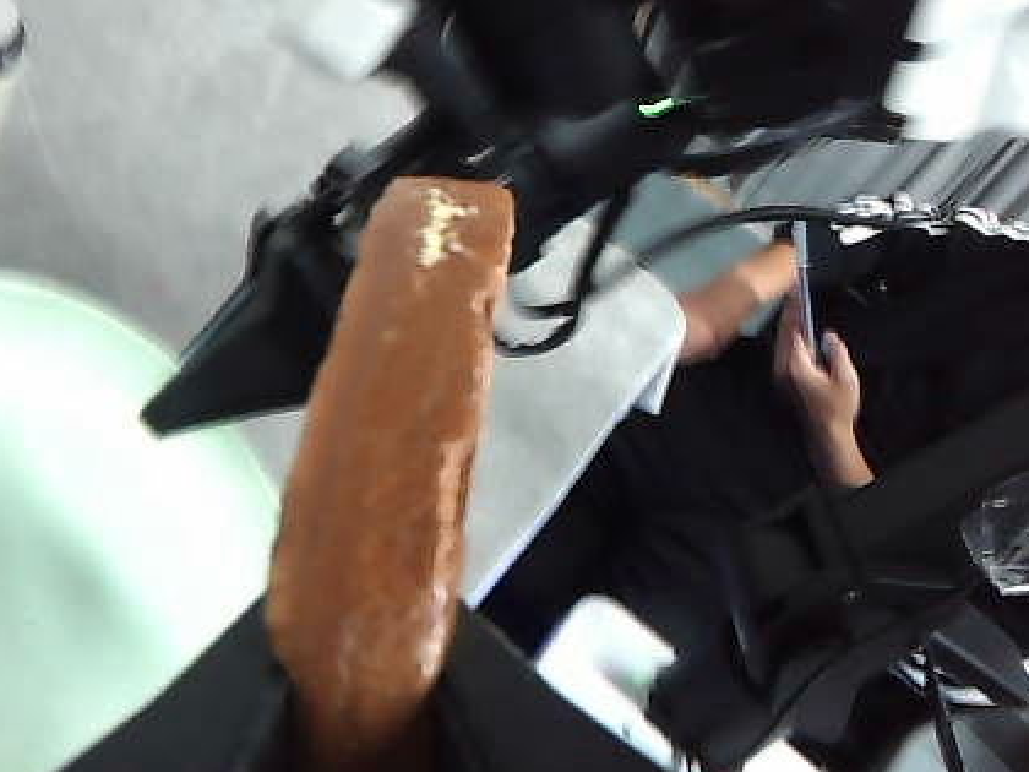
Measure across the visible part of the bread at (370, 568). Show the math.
True span: about 1.7 cm
Edges: (272, 555), (461, 580)
Apparent span = sqrt((461 - 272)^2 + (580 - 555)^2) = 191 px
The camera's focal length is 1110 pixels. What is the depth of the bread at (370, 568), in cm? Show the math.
Distance = focal length * true span / apparent span = 1110 * 1.7 / 191 = 9.9 cm
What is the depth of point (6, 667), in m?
0.327
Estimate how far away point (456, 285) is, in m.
0.112
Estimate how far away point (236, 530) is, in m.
0.368
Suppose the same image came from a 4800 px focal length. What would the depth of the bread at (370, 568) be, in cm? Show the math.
Distance = focal length * true span / apparent span = 4800 * 1.7 / 191 = 42.7 cm
